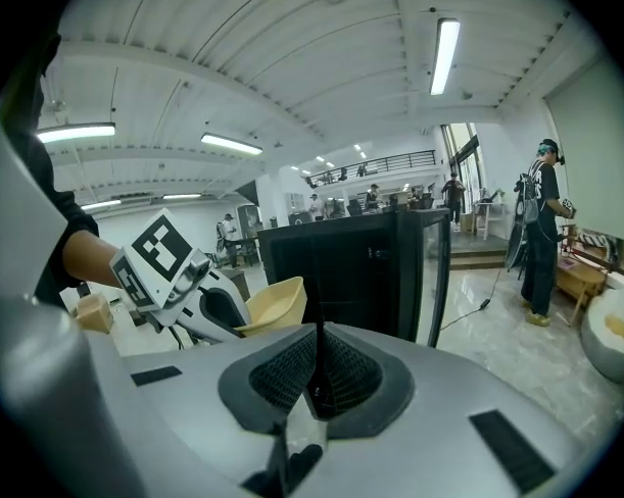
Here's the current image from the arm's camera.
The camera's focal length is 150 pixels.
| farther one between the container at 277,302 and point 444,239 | Point 444,239. |
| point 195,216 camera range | 14.3 feet. |
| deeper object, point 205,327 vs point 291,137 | Point 291,137. |
